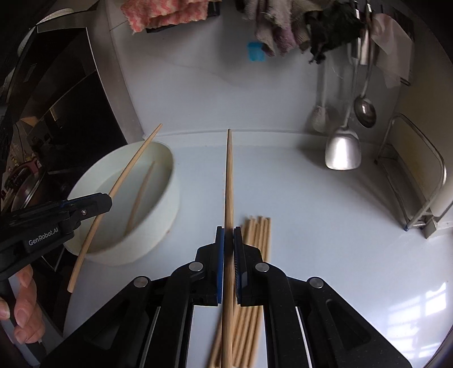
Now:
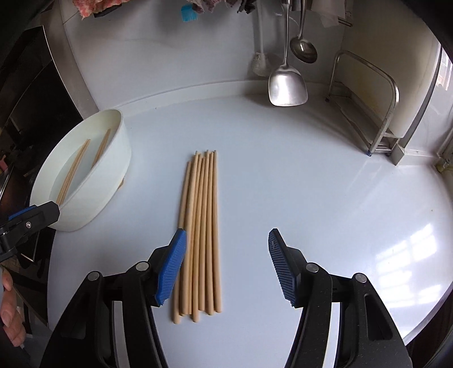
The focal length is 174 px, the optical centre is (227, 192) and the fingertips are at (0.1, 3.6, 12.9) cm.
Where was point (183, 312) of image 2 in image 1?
[219, 365]
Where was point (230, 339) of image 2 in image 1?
out of view
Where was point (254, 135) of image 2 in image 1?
[307, 203]
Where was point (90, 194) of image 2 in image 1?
[140, 238]
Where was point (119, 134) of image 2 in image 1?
[173, 180]
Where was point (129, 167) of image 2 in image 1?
[176, 215]
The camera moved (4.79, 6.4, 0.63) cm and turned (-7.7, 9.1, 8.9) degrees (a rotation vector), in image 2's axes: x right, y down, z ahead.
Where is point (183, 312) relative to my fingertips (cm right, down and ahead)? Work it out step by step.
Same point in image 1: (219, 365)
Lens distortion: too large to triangulate
Depth by eye: about 15.5 cm
Right of the camera: about -4.8 cm
Down from the camera: about 13.3 cm
From the fingertips = (right, down, depth) - fingertips = (-4.8, 13.3, 15.5) - (0.1, 3.6, 12.9) = (-4.9, 9.7, 2.6) cm
Between the fingers? no
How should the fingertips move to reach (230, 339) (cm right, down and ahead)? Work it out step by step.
Same point in image 1: out of view, so can't triangulate
Depth by eye: about 14.0 cm
Right of the camera: about 0.4 cm
Down from the camera: about 16.3 cm
From the fingertips = (right, down, depth) - fingertips = (0.4, 16.3, 14.0) - (0.1, 3.6, 12.9) = (0.3, 12.7, 1.1) cm
Between the fingers? no
